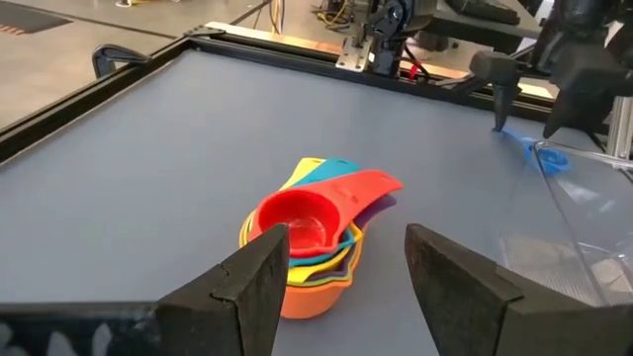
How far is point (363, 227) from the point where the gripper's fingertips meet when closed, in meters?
0.13

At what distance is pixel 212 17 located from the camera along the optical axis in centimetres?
345.4

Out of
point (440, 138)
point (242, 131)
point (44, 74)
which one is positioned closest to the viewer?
point (242, 131)

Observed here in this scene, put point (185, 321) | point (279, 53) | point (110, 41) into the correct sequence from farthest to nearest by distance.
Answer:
point (110, 41)
point (279, 53)
point (185, 321)

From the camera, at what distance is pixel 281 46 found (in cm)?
61.6

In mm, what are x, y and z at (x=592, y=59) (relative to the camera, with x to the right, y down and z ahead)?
(286, -127, 332)

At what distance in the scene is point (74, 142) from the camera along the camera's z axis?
0.35m

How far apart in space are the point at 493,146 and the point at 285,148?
302 mm

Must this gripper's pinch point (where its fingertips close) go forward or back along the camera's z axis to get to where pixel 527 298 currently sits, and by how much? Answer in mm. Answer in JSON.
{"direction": "back", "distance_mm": 51}

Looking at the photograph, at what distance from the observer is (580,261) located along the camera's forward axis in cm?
31.1

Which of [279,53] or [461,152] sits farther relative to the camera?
[279,53]

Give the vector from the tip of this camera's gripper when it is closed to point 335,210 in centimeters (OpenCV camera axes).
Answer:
(0.1, 0.1, 11.2)

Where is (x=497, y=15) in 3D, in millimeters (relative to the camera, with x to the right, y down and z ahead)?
(461, -428, 818)

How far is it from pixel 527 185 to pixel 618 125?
22.7 cm

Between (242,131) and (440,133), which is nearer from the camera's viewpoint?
(242,131)

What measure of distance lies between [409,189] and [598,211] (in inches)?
8.90

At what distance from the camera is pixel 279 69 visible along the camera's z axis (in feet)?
1.87

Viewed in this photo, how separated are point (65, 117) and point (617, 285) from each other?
0.61m

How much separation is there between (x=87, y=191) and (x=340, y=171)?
9.51 inches

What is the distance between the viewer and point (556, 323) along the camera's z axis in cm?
4.7

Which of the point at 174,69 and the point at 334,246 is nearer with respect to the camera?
the point at 334,246

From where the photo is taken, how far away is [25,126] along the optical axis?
1.119 ft

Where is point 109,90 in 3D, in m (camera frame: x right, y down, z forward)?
(-0.285, -0.123, 0.431)

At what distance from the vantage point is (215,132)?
0.40 metres

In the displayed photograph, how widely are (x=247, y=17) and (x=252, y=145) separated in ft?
12.07

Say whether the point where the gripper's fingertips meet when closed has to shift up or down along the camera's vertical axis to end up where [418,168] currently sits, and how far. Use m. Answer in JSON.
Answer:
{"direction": "up", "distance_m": 0.035}

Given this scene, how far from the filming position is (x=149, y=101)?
435 mm
